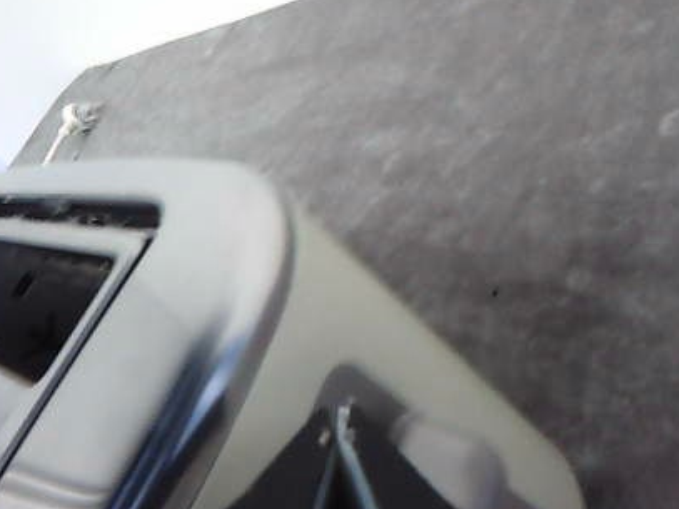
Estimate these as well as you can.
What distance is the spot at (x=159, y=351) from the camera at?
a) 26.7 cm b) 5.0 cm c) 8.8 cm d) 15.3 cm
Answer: d)
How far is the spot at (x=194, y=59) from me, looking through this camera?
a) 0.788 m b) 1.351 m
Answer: a)
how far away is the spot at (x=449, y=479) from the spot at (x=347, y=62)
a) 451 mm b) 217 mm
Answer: a)
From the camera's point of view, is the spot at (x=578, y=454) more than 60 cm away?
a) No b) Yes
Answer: a)
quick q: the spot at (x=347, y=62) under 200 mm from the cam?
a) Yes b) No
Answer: b)
